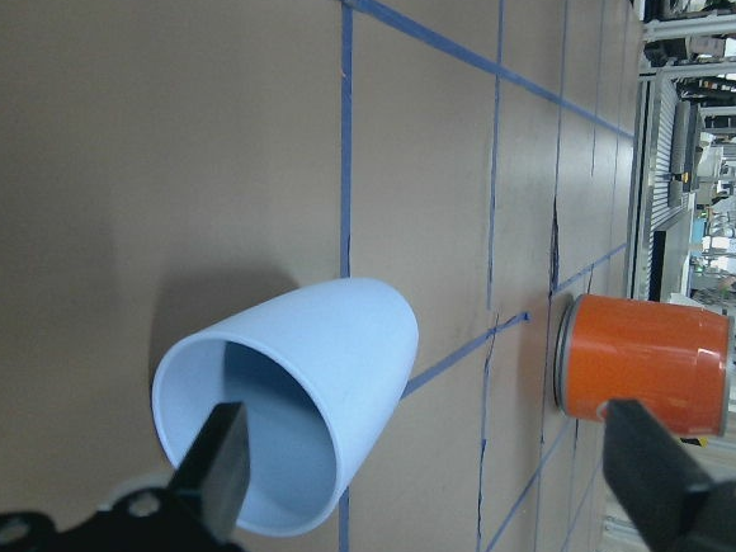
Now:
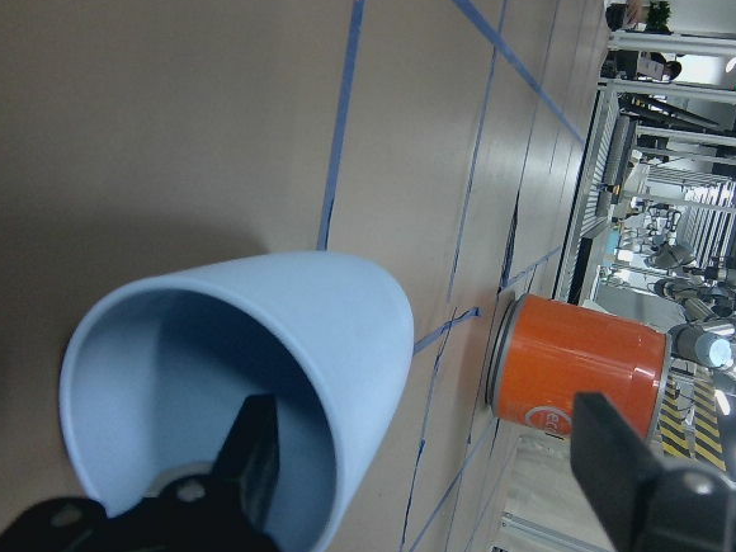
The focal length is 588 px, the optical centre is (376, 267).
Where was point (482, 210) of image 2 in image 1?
[513, 221]
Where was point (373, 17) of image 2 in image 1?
[363, 84]
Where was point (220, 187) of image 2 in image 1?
[249, 240]
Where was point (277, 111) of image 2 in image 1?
[288, 176]
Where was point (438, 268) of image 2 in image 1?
[471, 280]
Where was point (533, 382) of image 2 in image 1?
[598, 378]
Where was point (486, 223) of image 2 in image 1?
[521, 233]
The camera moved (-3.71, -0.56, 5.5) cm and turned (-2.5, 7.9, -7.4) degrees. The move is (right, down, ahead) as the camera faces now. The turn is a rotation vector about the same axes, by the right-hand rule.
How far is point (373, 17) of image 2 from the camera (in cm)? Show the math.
Match in image 1: (363, 84)
Lens distortion: small
Without the rotation = (363, 84) rotated by (2.5, -7.9, 7.4) degrees = (307, 48)
Parallax in x = 307 - 373 = -66 px
Pixels from centre = 307 - 376 = -69 px
Depth = (focal length × move right - pixels from centre × move ahead) / parallax = (588 × (-3.71) - (-69) × 5.5) / (-66) = (-2181.48 - (-379.5)) / (-66) = -1801.98 / (-66) = 27.3 cm
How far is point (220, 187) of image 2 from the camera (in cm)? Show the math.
Match in image 1: (249, 240)
Lens distortion: small
Without the rotation = (249, 240) rotated by (2.5, -7.9, 7.4) degrees = (167, 190)
Parallax in x = 167 - 220 = -53 px
Pixels from centre = 167 - 376 = -209 px
Depth = (focal length × move right - pixels from centre × move ahead) / parallax = (588 × (-3.71) - (-209) × 5.5) / (-53) = (-2181.48 - (-1149.5)) / (-53) = -1031.98 / (-53) = 19.5 cm
